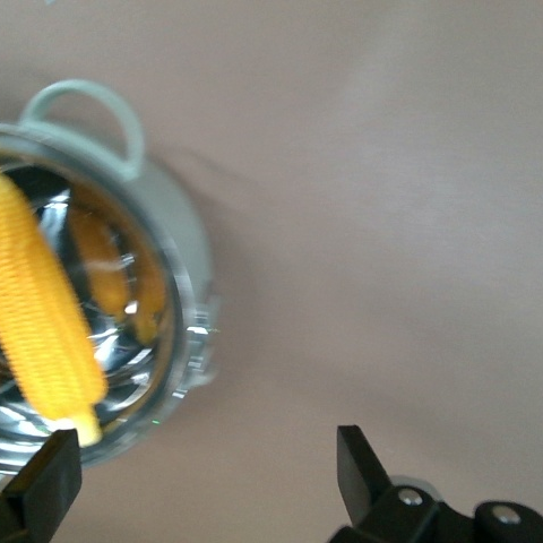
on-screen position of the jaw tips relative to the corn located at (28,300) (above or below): below
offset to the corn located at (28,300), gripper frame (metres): left by 0.12, then up by 0.03, then forward by 0.11
